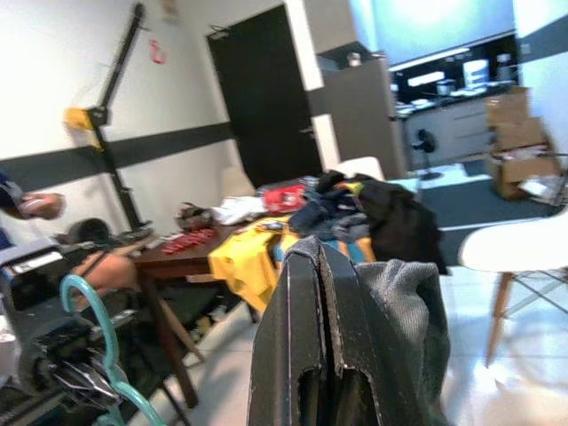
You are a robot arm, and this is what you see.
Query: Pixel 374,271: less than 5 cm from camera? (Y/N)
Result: N.
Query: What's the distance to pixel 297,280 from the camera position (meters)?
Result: It's about 0.082 m away.
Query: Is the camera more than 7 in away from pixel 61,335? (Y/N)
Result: Y.
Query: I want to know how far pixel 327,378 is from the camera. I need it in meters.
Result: About 0.066 m from the camera.
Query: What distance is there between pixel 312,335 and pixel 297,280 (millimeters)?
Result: 15 mm or so.
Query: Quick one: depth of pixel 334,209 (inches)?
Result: Depth: 42.1 in.
